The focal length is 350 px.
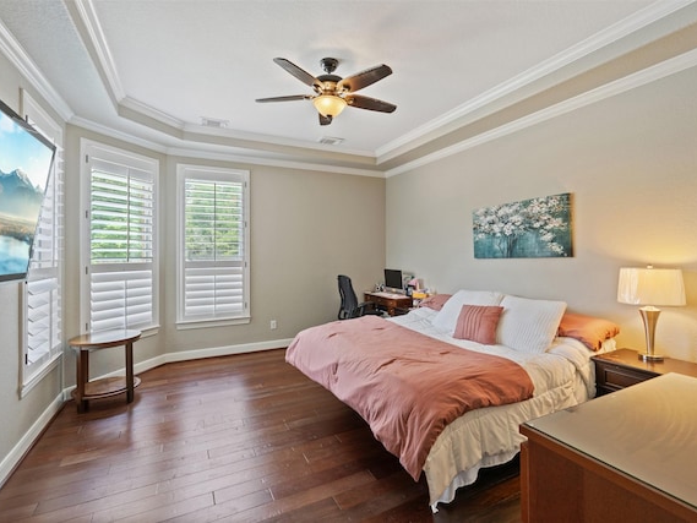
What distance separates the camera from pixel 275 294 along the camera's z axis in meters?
5.24

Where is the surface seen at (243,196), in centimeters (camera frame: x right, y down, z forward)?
(-146, -91, 501)

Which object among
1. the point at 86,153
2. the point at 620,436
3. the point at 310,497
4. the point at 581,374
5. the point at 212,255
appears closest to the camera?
the point at 620,436

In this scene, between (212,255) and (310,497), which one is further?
(212,255)

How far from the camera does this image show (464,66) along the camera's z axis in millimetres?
2893

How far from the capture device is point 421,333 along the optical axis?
3.33 m

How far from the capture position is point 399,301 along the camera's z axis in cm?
491

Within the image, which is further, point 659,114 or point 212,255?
point 212,255

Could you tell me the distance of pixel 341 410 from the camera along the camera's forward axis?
10.5 feet

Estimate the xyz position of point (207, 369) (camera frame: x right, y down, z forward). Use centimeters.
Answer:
(-171, 132, 440)

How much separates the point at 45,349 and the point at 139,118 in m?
2.36

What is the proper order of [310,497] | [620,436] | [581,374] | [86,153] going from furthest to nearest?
[86,153] > [581,374] > [310,497] > [620,436]

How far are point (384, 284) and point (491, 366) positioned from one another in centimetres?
363

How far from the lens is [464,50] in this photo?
8.77ft

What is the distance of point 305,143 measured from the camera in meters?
4.95

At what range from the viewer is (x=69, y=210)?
3.56m

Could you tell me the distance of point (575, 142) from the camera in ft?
10.3

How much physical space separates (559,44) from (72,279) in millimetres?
4734

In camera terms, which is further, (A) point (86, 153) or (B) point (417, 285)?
(B) point (417, 285)

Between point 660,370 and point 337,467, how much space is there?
2.22 metres

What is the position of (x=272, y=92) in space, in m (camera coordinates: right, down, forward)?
(-0.71, -1.61, 3.40)

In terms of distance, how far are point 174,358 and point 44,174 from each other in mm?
2890

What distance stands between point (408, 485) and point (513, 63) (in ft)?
10.5
